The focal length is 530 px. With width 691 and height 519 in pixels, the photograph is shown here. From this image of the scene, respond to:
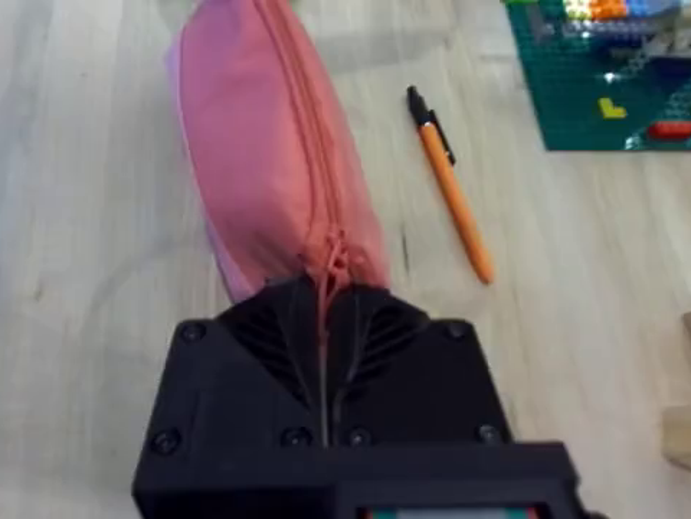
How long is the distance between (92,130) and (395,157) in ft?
0.641

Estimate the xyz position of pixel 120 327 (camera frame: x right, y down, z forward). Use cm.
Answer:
(-12.4, 3.8, 28.4)

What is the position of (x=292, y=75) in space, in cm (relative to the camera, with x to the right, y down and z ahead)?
(-2.1, -7.4, 21.0)

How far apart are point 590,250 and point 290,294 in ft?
0.843

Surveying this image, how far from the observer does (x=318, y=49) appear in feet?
1.241

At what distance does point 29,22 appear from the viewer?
349 millimetres

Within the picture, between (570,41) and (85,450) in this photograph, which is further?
(570,41)

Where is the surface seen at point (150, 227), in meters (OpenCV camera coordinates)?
(-0.116, -0.019, 0.308)

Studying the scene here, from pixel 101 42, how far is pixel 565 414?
377mm

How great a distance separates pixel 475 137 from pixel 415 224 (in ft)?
0.277

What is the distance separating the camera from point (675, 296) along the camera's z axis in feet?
1.130

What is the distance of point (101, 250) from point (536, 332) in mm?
260

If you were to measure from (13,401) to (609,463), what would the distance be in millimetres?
319

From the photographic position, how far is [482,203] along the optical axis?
34.9 cm

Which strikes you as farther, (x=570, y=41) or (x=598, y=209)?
(x=570, y=41)

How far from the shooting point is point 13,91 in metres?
0.328

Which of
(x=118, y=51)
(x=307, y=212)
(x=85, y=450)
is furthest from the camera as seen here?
(x=118, y=51)

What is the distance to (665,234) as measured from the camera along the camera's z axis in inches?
14.24

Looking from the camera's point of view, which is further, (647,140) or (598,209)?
(647,140)

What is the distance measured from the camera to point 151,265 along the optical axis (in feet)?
0.984

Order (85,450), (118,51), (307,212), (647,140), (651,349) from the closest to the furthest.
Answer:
1. (307,212)
2. (85,450)
3. (651,349)
4. (118,51)
5. (647,140)

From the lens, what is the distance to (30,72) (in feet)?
1.098

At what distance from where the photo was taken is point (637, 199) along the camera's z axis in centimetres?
37.0
